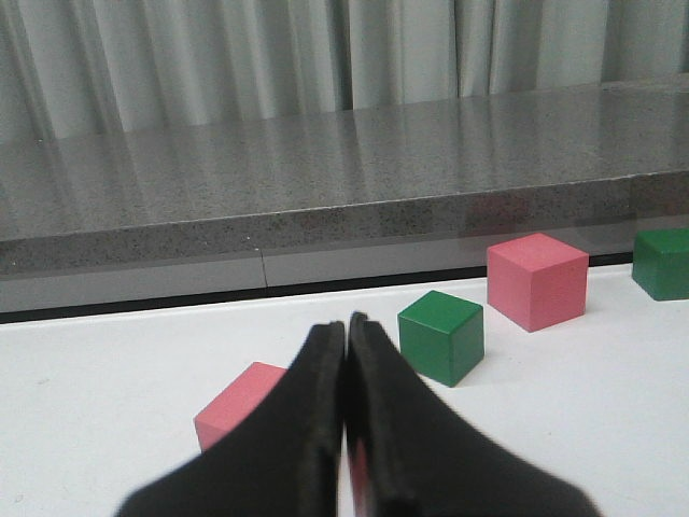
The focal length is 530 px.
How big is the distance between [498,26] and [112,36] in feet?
2.559

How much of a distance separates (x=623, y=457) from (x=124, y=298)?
492mm

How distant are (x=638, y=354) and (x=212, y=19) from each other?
1.004 m

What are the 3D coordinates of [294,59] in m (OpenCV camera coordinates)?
(-0.109, -0.374, 1.135)

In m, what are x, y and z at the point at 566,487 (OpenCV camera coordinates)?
(0.026, 0.029, 0.062)

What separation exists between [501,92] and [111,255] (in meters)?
0.869

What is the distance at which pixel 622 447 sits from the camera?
33.8cm

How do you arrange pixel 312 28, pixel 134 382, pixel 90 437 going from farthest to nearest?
pixel 312 28, pixel 134 382, pixel 90 437

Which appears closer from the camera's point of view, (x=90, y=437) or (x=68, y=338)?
(x=90, y=437)

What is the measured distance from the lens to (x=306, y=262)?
22.32 inches

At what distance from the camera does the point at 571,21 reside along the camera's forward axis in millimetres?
1099

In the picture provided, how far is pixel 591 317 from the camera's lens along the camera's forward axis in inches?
18.65

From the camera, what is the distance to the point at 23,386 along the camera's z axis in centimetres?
47.0

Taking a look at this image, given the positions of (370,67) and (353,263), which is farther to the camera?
(370,67)

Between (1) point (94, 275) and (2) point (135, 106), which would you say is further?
(2) point (135, 106)

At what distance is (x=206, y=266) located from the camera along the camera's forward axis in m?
0.567

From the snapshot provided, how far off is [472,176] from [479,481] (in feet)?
1.752

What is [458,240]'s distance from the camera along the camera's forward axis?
55.4 centimetres

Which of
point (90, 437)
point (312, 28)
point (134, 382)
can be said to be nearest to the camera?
point (90, 437)

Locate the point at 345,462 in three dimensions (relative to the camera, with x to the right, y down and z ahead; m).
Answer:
(0.000, 0.102, 0.237)

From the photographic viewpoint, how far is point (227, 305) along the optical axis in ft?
1.860

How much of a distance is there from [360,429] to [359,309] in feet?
1.445

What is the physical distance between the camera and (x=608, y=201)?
52.7cm
